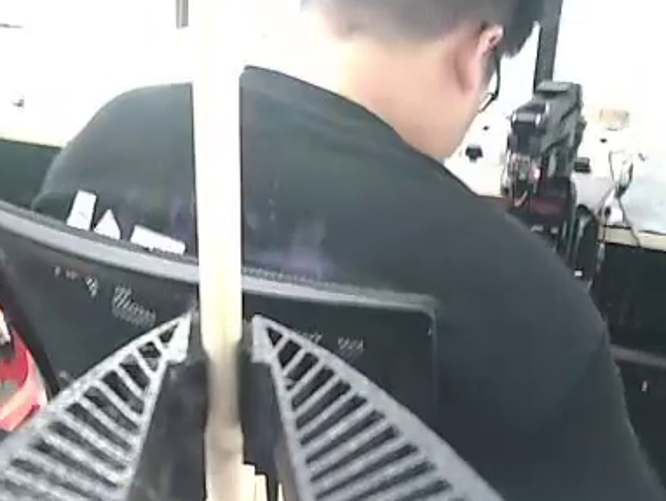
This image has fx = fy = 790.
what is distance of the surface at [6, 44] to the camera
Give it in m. about 1.95m
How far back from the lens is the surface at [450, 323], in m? about 0.50m
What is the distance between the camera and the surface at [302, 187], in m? about 0.52m
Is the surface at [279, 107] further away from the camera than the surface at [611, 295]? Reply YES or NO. NO
